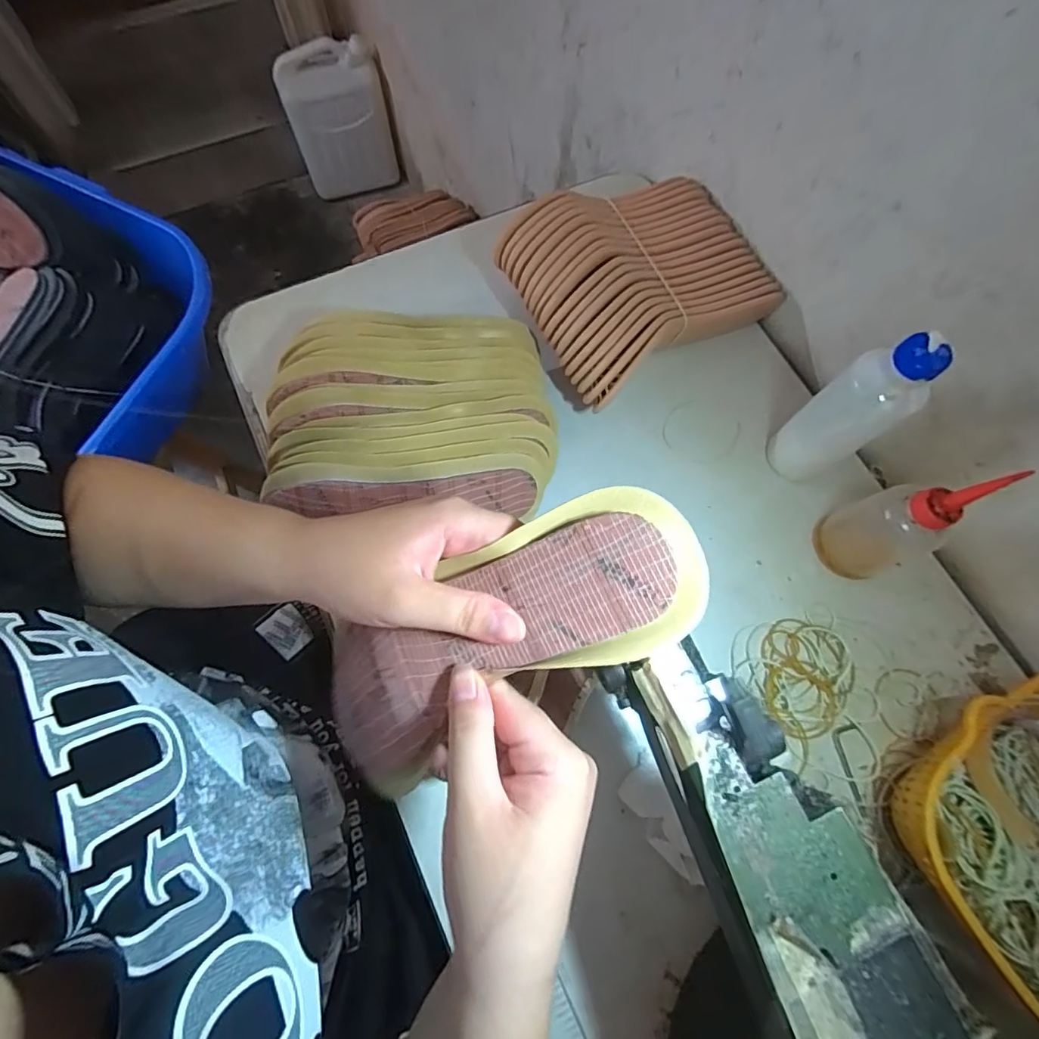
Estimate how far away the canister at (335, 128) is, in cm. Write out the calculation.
Edge pixels: (316, 38), (355, 195)
True span ~ 45.6 cm
Span in the image = sqrt((355 - 316)**2 + (195 - 38)**2) = 162 px
Focal length ~ 520 px
Depth = focal length * true span / span in the image = 520 * 45.6 / 162 = 146.4 cm
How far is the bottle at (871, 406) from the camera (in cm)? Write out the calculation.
Edge pixels: (770, 465), (948, 342)
True span ~ 18.0 cm
Span in the image = sqrt((948 - 770)**2 + (465 - 342)**2) = 216 px
Depth = focal length * true span / span in the image = 520 * 18.0 / 216 = 43.3 cm
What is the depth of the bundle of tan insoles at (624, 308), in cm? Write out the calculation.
Edge pixels: (535, 329), (733, 220)
True span ~ 22.5 cm
Span in the image = sqrt((733 - 535)**2 + (329 - 220)**2) = 226 px
Depth = focal length * true span / span in the image = 520 * 22.5 / 226 = 51.8 cm
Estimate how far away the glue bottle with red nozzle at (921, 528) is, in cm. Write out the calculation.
Edge pixels: (822, 564), (1032, 471)
True span ~ 18.3 cm
Span in the image = sqrt((1032 - 822)**2 + (564 - 471)**2) = 230 px
Depth = focal length * true span / span in the image = 520 * 18.3 / 230 = 41.4 cm
